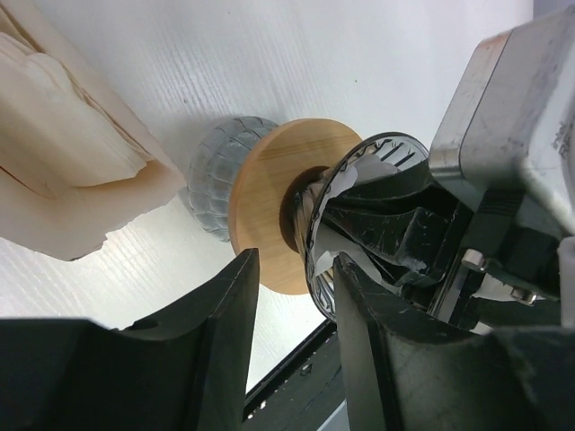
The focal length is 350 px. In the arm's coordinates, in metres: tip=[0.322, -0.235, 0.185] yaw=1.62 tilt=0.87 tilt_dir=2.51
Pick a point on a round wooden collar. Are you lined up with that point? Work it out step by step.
Round wooden collar: pixel (300, 145)
Spot straight below the gripper: (225, 227)
Error right in the picture ~ 0.047 m
Error up in the picture ~ 0.045 m
Picture right, in the arm's axes = (cos(yaw), sin(yaw)) = (cos(1.62), sin(1.62)) = (-0.049, 0.999)
Picture up, in the arm's axes = (-sin(yaw), cos(yaw)) = (-0.999, -0.049)
Move = error right * picture right + error up * picture up = 0.047 * (-0.049, 0.999) + 0.045 * (-0.999, -0.049) = (-0.047, 0.045) m
Goal = tip + move = (0.322, -0.235) + (-0.047, 0.045) = (0.275, -0.190) m
Distance to move = sqrt((-0.047)**2 + 0.045**2) = 0.065 m
Lined up (within 0.02 m)? 0.065 >= 0.02, so no
